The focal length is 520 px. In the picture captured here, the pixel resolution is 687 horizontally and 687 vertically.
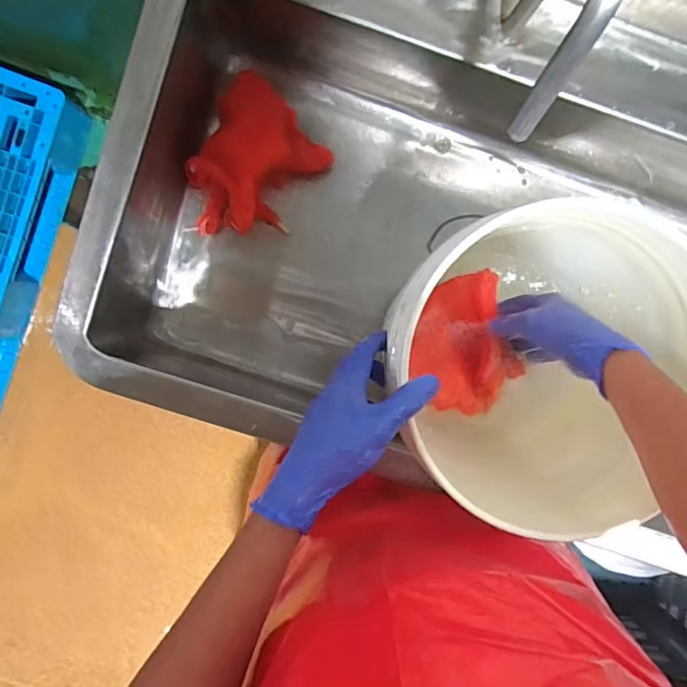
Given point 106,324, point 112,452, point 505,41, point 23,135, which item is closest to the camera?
point 505,41

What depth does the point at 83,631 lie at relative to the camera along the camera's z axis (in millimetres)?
1528

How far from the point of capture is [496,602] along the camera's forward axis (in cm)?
33.8

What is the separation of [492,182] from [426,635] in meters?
0.630

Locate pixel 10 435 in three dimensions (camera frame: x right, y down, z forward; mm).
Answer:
(-934, 257, 1448)

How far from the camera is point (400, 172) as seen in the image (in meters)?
0.748

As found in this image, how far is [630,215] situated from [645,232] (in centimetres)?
2.1

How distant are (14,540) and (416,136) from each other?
157.6 cm

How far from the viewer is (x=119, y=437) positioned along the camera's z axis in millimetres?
1466

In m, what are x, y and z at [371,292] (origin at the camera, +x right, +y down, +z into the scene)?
(0.042, -0.076, 0.767)

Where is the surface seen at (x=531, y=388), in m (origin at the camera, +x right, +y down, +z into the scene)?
(0.247, 0.059, 0.681)

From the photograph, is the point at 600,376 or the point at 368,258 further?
the point at 368,258

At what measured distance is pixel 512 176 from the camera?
751 millimetres

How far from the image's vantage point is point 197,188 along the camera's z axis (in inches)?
28.39

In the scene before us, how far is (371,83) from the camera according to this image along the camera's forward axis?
73.1cm

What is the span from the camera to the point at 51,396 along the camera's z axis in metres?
1.411

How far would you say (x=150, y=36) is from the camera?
0.536 m

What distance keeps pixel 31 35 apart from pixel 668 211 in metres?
1.397

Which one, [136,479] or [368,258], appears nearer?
[368,258]

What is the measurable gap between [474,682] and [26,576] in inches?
66.09

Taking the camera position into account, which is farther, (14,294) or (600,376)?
(14,294)

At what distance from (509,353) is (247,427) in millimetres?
332

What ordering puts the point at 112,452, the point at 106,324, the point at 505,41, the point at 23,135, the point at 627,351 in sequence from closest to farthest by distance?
the point at 627,351, the point at 505,41, the point at 106,324, the point at 23,135, the point at 112,452
